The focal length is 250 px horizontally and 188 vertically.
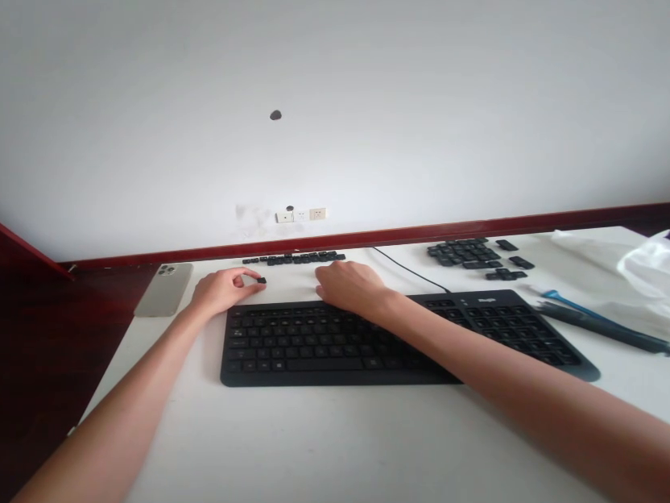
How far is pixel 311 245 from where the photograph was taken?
157.4 centimetres

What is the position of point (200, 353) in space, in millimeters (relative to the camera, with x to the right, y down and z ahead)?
(-191, 198, 325)

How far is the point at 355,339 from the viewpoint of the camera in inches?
14.25

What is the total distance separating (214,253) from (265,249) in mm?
374

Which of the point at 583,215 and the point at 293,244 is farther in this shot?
the point at 583,215

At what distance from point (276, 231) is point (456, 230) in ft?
3.050

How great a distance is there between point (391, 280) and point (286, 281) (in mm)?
179

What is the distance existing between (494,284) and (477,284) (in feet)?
0.080

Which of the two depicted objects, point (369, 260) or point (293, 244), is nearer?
point (369, 260)

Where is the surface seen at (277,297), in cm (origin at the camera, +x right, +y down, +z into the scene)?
(-9.7, 10.5, 42.1)

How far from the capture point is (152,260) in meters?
1.547

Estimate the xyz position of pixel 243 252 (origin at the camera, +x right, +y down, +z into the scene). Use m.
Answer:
(-0.602, 0.008, 1.575)

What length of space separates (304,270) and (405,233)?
111.3 cm

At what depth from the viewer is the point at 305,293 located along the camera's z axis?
1.432 ft

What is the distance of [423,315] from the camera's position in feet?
1.049

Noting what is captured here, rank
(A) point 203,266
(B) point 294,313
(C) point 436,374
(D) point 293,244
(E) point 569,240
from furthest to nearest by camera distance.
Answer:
(D) point 293,244 > (E) point 569,240 > (A) point 203,266 > (B) point 294,313 > (C) point 436,374

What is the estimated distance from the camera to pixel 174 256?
157.2 centimetres

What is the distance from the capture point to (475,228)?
66.96 inches

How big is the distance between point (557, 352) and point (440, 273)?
0.566ft

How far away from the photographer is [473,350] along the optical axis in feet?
0.973

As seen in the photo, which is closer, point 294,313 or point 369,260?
point 294,313

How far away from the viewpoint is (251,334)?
0.353 metres

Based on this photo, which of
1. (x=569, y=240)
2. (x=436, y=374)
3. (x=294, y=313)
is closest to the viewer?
(x=436, y=374)
